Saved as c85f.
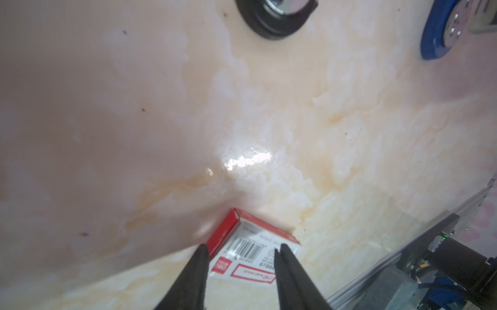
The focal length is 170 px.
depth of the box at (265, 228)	0.109 m
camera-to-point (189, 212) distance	0.093 m
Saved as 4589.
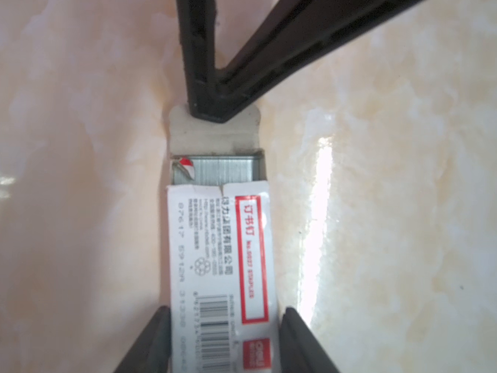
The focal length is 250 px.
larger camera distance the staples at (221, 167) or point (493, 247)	Point (493, 247)
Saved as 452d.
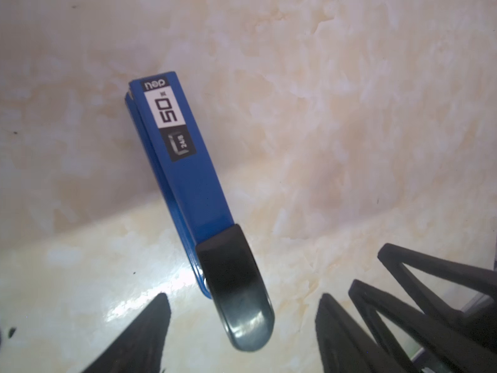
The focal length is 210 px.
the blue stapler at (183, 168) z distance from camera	0.101 m
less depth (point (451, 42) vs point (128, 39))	Point (128, 39)
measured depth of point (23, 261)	0.115 m
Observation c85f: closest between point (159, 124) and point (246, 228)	Point (159, 124)
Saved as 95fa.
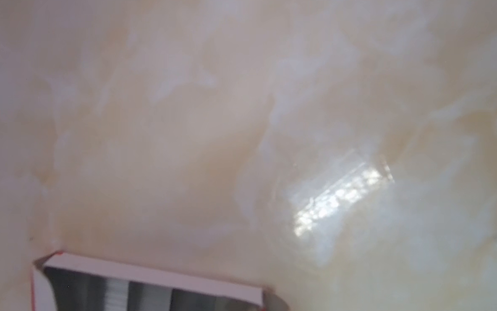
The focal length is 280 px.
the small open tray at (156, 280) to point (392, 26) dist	0.090 m
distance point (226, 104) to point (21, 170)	0.063 m
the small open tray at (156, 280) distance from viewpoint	0.081 m
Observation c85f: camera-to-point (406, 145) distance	0.173 m
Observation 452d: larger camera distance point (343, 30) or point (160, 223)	Point (343, 30)
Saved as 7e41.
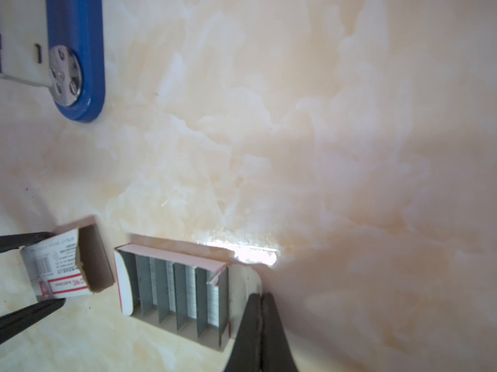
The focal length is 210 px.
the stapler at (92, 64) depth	0.114 m
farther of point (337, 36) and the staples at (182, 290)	The staples at (182, 290)
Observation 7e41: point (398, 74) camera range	0.066 m
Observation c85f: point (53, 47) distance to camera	0.053 m
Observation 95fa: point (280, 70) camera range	0.078 m
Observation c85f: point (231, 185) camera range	0.099 m
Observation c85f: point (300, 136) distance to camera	0.108 m
